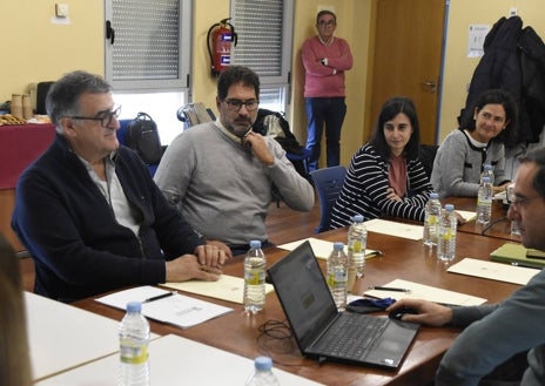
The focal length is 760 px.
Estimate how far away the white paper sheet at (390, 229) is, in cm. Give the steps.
Opposite edges: (364, 224), (423, 234)
Actual size across the line of sight ~ 24.6 cm
Size in the image = sqrt((423 - 364)**2 + (234 - 224)**2) = 60 px
Depth = focal length * actual size / size in the image = 760 * 24.6 / 60 = 311.6 cm
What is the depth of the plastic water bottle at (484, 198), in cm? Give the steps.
Opposite edges: (486, 176), (482, 225)
Actual size across the line of sight ~ 22.2 cm
Size in the image = sqrt((486 - 482)**2 + (225 - 176)**2) = 49 px
Depth = focal length * actual size / size in the image = 760 * 22.2 / 49 = 344.3 cm
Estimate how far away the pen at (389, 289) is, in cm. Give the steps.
Opposite edges: (373, 287), (410, 291)
Actual size across the line of sight ~ 11.5 cm
Size in the image = sqrt((410 - 373)**2 + (291 - 287)**2) = 37 px
Depth = focal length * actual size / size in the image = 760 * 11.5 / 37 = 236.2 cm
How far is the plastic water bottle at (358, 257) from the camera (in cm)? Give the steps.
Opposite edges: (355, 214), (355, 287)
Actual size across the line of sight ~ 24.7 cm
Size in the image = 287 - 214 = 73 px
Depth = focal length * actual size / size in the image = 760 * 24.7 / 73 = 257.2 cm
